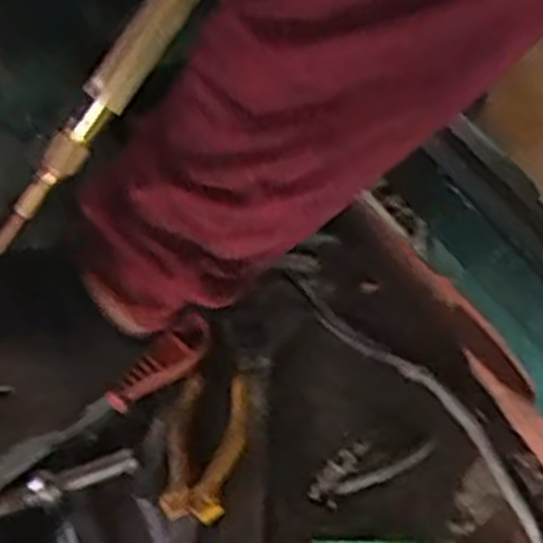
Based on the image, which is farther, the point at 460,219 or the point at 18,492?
the point at 18,492

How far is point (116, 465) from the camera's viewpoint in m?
0.602

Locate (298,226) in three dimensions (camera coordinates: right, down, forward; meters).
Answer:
(0.013, -0.023, 0.462)

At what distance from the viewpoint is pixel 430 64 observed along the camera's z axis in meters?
0.404

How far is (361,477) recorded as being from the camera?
610 mm

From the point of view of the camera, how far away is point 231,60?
1.361 feet

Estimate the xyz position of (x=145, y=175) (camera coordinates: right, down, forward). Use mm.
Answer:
(-62, -47, 443)

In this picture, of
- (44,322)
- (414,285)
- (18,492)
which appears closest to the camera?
(44,322)

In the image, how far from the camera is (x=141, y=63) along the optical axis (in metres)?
0.633

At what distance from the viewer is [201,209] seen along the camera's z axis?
44.1 cm

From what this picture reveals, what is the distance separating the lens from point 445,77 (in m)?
0.410

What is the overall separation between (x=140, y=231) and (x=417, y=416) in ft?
0.981

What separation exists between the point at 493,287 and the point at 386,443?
0.724 ft

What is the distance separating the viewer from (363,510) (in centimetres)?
60.5

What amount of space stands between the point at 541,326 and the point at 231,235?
153 millimetres

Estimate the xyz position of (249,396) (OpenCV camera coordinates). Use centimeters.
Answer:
(-1.6, 8.7, 63.1)

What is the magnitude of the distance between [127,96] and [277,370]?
23.0cm

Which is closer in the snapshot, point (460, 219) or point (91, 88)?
point (460, 219)

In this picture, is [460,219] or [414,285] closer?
[460,219]

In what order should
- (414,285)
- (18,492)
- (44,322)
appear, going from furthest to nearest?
(414,285)
(18,492)
(44,322)

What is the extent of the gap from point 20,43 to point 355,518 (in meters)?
0.419

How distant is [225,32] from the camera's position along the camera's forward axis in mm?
412

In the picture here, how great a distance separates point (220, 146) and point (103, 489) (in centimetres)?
28.5
